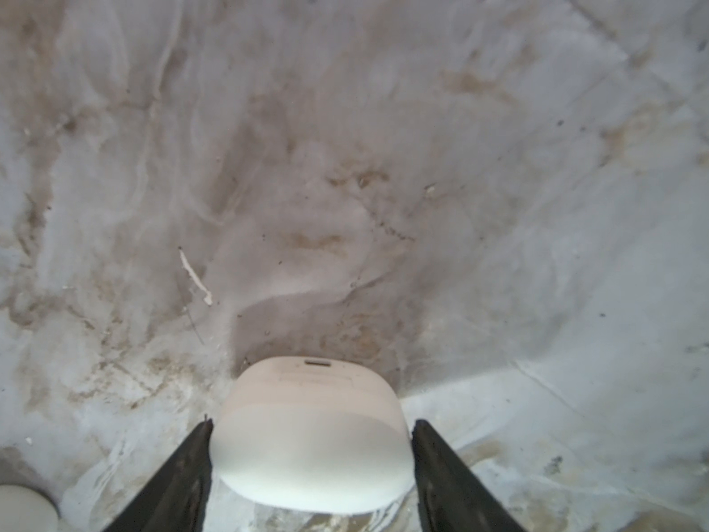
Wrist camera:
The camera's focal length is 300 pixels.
So how far away from us is the held case at (x=311, y=442) in this picture (centimeters)?

The depth is 8.2cm.

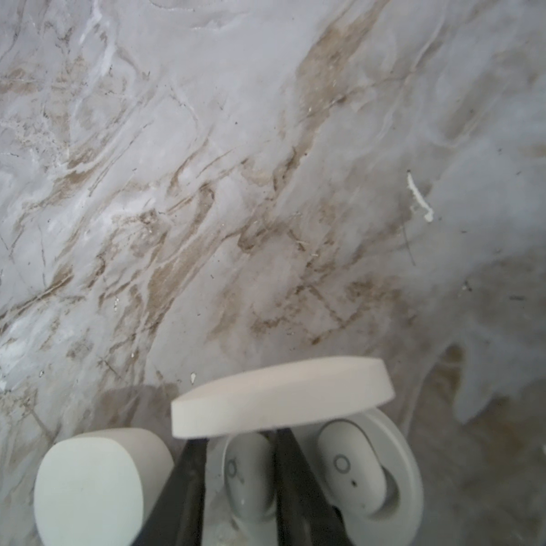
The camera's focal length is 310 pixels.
So how far away from us is the open charging case at (x=408, y=473) in this picture (centimeters)?

The depth is 8.5cm.

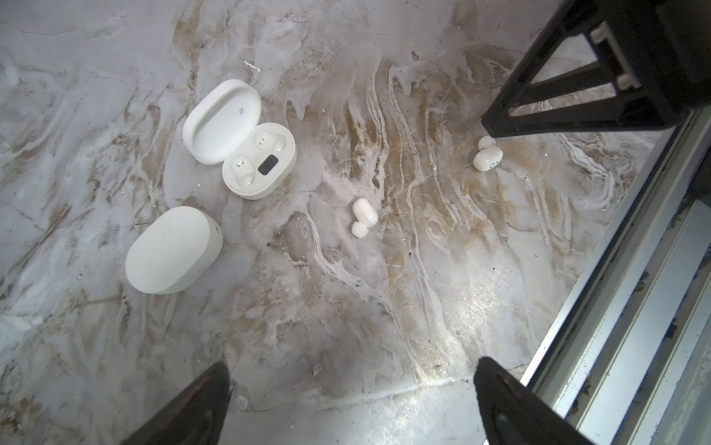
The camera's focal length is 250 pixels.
So how far away from us is the closed white case at (x=173, y=250) in this picture (centimeters)?

The depth is 16.2cm.

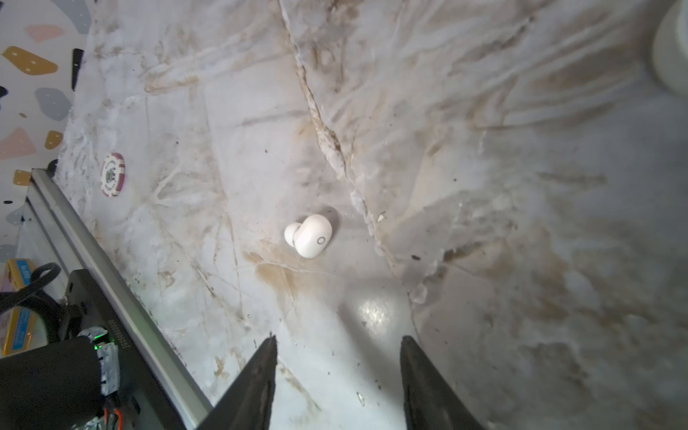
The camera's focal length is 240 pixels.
So how far away from us is the poker chip in this picture (centimeters)?

The depth is 23.1cm.

